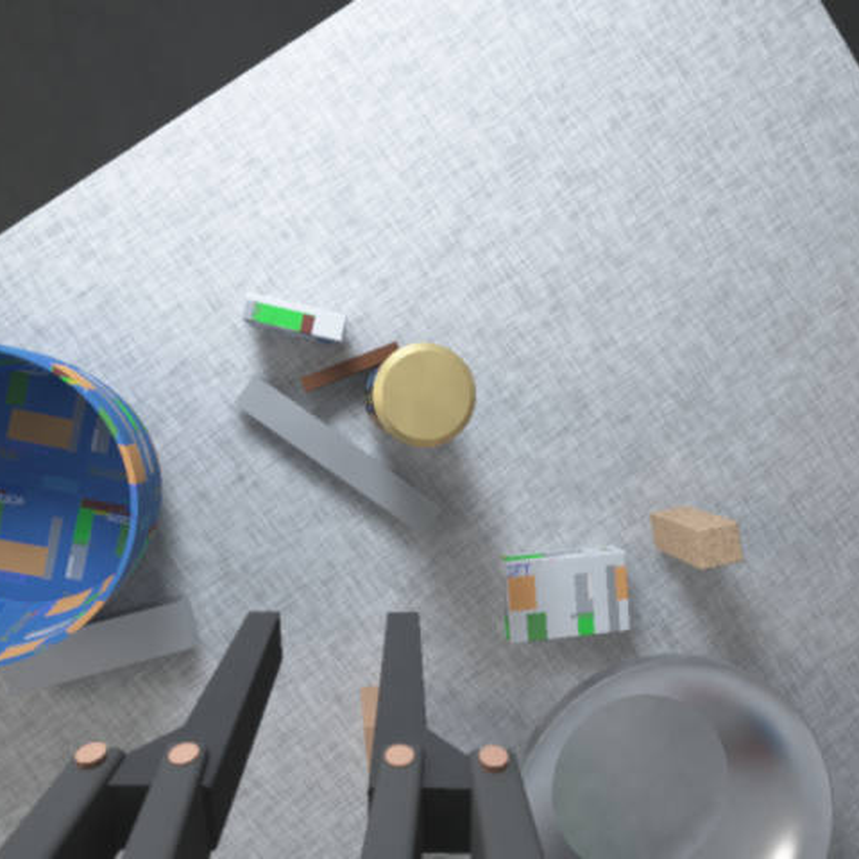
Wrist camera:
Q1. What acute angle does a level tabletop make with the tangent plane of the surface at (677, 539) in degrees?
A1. 90

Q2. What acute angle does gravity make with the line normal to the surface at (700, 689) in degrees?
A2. 32

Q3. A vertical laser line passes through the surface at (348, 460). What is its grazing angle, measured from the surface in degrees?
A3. 90

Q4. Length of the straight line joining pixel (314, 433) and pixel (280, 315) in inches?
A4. 3

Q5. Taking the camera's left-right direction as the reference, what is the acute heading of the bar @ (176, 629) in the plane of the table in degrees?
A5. 13

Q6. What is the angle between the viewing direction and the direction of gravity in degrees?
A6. 8

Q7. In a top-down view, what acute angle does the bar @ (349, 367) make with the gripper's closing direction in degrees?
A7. 22

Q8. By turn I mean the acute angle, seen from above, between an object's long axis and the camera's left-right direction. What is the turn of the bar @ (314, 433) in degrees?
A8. 36

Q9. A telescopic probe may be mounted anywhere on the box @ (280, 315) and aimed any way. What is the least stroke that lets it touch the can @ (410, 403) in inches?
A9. 1

